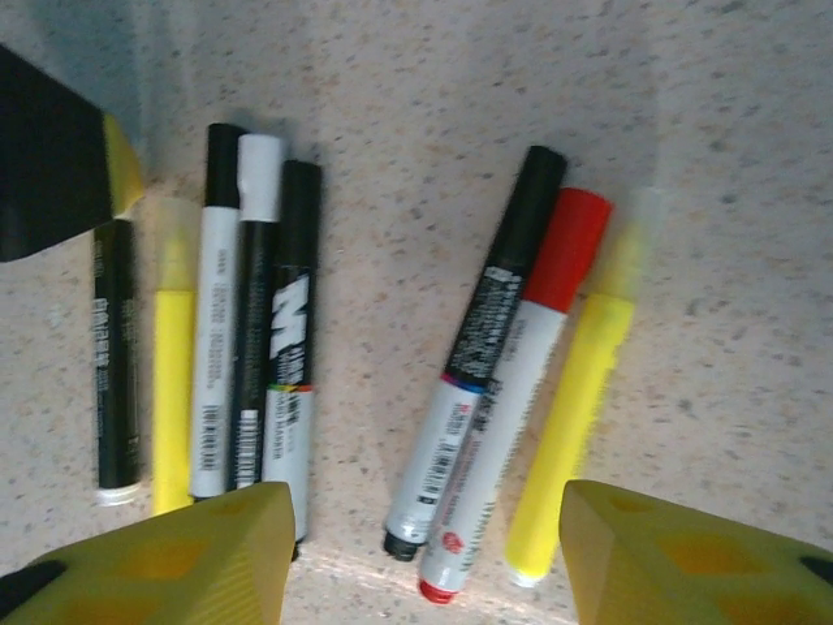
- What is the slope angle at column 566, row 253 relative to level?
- 1°
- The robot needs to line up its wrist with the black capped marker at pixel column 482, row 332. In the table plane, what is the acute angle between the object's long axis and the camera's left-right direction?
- 69°
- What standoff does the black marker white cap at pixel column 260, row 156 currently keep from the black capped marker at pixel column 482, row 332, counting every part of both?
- 75 millimetres
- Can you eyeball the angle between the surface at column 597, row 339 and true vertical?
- 79°
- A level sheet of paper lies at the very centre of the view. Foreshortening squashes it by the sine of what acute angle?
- 77°
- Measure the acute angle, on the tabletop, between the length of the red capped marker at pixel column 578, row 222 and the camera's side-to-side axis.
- 70°
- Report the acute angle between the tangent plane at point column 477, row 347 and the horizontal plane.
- 2°
